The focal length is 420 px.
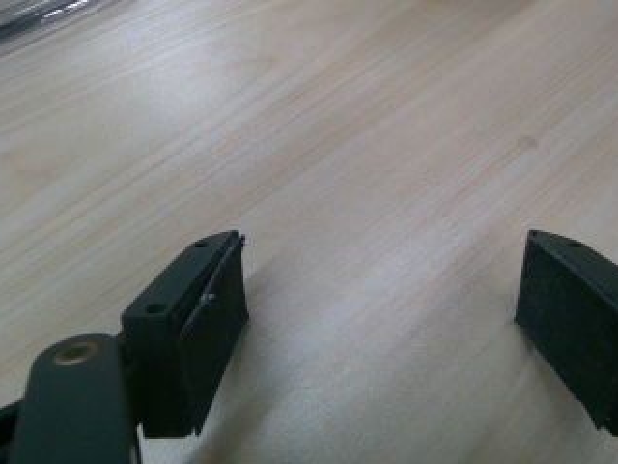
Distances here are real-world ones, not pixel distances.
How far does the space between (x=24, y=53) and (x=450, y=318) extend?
0.581 feet

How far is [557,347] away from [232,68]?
13.5cm

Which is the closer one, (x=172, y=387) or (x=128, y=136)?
(x=172, y=387)

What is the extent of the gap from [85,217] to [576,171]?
0.483 feet

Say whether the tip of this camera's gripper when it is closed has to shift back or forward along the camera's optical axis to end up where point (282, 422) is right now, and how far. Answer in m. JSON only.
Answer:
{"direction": "back", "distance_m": 0.018}

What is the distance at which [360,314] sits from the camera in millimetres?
105

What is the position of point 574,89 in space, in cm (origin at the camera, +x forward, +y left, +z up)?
(14.0, -9.4, 5.0)

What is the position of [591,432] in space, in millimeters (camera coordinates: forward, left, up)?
(88, -63, -45)

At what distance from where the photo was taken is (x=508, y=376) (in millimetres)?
95

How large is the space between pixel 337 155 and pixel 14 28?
137 mm

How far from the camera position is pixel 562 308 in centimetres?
7.1

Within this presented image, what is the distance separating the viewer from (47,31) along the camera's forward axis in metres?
0.169

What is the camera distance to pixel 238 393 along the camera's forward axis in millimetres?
98

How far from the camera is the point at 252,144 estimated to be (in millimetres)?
136

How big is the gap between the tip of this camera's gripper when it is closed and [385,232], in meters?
0.009

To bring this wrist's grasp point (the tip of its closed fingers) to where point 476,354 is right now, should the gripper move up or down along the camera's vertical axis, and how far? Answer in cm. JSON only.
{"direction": "down", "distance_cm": 2.2}

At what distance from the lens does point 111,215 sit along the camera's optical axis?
12.5 centimetres

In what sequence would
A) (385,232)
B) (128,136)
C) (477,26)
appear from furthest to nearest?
(477,26) → (128,136) → (385,232)

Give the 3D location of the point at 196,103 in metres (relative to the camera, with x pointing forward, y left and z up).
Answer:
(0.146, 0.038, 0.044)

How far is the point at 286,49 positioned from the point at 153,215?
8.1cm

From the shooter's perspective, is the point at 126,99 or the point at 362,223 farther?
the point at 126,99

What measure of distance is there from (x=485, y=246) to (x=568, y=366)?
47mm

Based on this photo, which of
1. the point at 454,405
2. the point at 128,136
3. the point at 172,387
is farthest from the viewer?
the point at 128,136

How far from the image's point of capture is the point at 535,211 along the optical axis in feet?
0.384

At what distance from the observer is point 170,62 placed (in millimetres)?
157

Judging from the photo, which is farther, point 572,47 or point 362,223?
point 572,47

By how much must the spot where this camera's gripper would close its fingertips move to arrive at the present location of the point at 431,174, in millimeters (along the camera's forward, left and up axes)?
(13, -19, 25)
